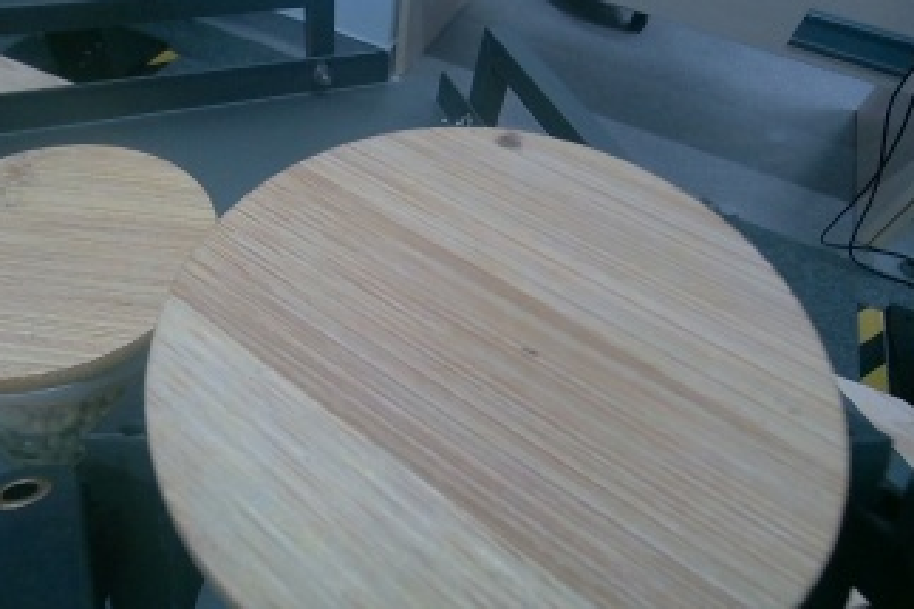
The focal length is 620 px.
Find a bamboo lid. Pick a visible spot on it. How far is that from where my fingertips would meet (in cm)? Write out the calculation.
Where the fingertips would meet: pixel (443, 353), depth ≈ 11.2 cm
Bamboo lid: pixel (496, 395), depth ≈ 6.9 cm
Forward = object depth - fingertip depth = 6.9 - 11.2 = -4.3 cm
Right of the fingertips ≈ 0.3 cm
Down from the fingertips ≈ 0.2 cm
Total distance = sqrt(forward^2 + right^2 + down^2) = sqrt((-4.3)^2 + 0.3^2 + 0.2^2) = 4.3 cm
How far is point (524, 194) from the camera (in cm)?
8.7
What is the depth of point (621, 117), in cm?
160.7
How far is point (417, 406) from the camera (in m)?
0.068
